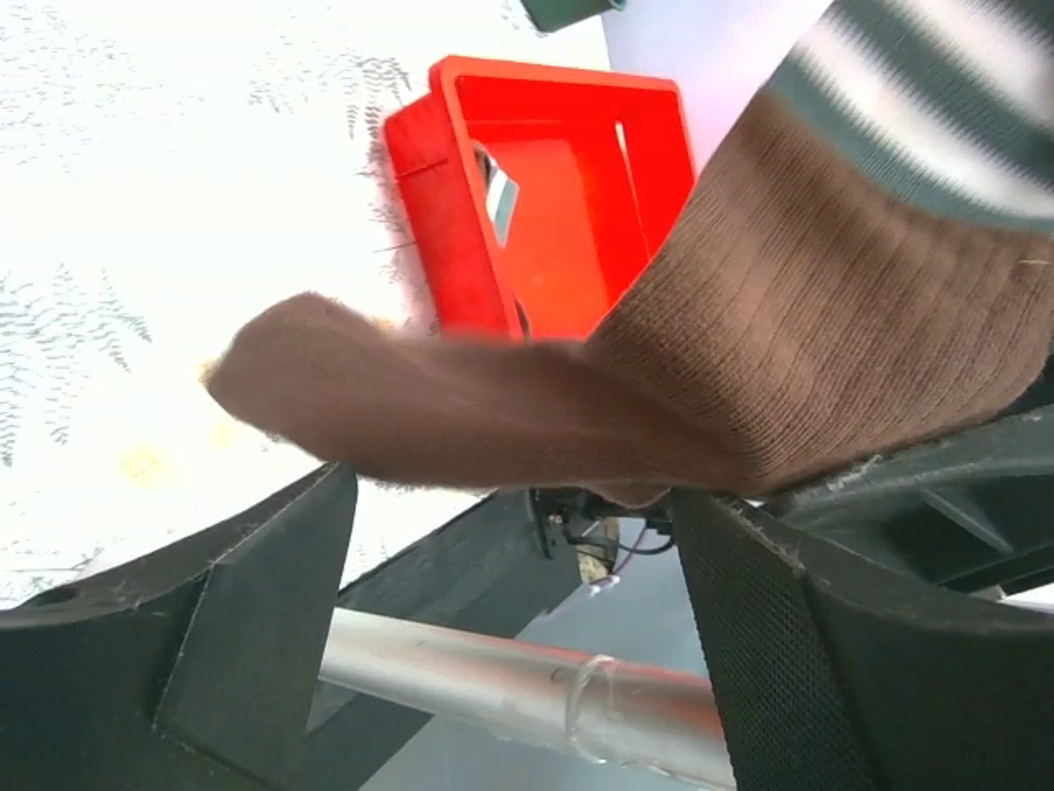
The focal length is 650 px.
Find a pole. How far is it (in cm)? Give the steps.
Pixel: (601, 709)
Opposite edges: (523, 742), (546, 648)
Apparent size = sqrt((546 - 523)^2 + (742 - 648)^2) = 97 px
Real size: about 2.1 cm
Depth = focal length * real size / apparent size = 650 * 2.1 / 97 = 14.1 cm
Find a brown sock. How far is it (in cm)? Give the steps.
Pixel: (814, 325)
Opposite edges: (305, 448), (964, 225)
Apparent size = sqrt((964 - 305)^2 + (448 - 225)^2) = 696 px
Real size: about 13.8 cm
Depth = focal length * real size / apparent size = 650 * 13.8 / 696 = 12.9 cm
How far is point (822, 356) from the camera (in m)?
0.117
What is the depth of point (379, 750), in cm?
42.1
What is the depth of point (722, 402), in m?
0.113
